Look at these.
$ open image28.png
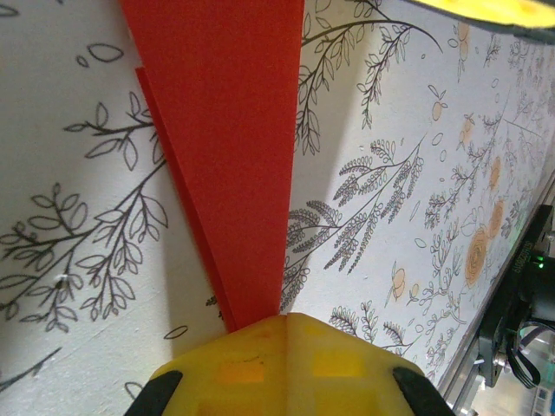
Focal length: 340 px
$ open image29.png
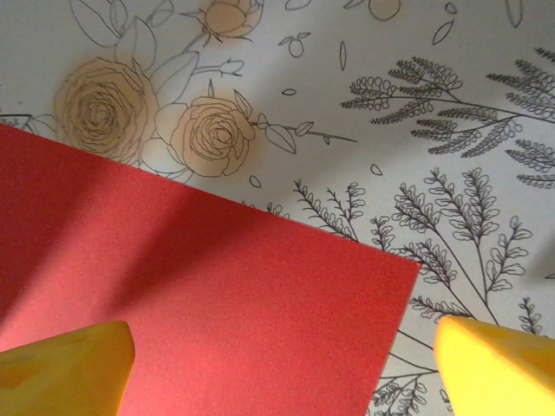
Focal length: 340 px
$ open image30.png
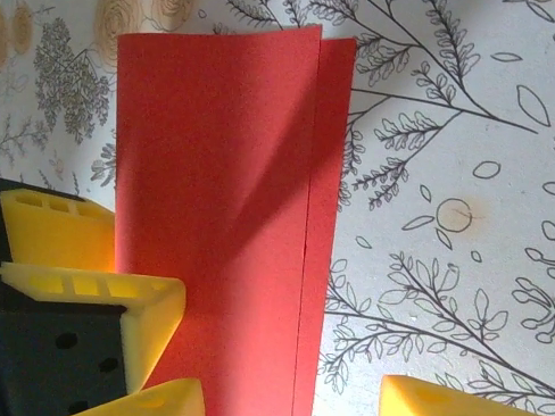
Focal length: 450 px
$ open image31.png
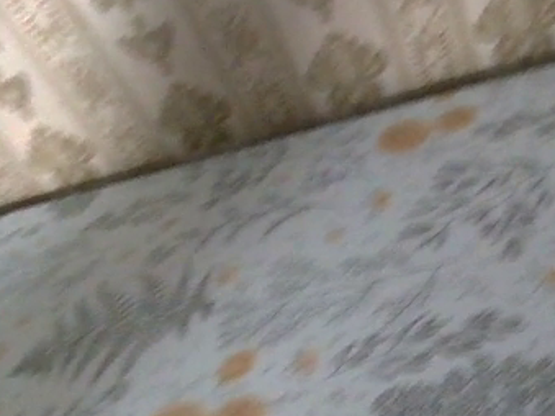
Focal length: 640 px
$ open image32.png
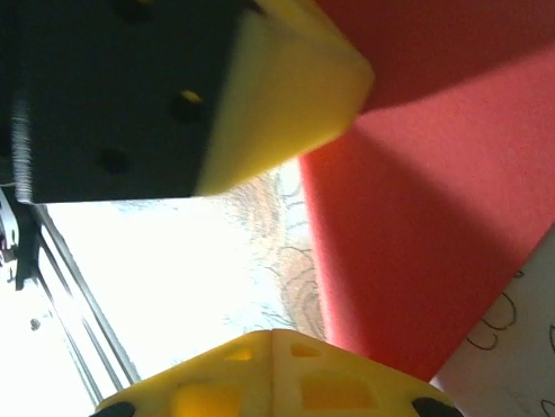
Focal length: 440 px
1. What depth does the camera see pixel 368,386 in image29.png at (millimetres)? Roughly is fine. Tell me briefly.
The depth at pixel 368,386 in image29.png is 107 mm.
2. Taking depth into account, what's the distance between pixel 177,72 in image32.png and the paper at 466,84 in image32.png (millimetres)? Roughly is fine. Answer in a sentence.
Pixel 177,72 in image32.png and the paper at 466,84 in image32.png sit about 52 mm from each other.
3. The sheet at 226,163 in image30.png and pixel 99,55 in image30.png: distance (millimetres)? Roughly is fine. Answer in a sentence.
As the crow flies, the sheet at 226,163 in image30.png to pixel 99,55 in image30.png is 109 mm.
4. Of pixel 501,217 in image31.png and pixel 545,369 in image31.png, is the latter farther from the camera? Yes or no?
No
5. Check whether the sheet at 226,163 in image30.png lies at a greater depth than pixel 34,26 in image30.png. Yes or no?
No
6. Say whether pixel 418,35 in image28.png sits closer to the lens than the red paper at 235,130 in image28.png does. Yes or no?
No
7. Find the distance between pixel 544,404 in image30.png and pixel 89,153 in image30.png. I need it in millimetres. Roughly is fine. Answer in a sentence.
The straight-line distance between pixel 544,404 in image30.png and pixel 89,153 in image30.png is 219 mm.
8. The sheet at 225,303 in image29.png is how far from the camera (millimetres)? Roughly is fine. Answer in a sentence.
The sheet at 225,303 in image29.png appears at a camera distance of 113 mm.
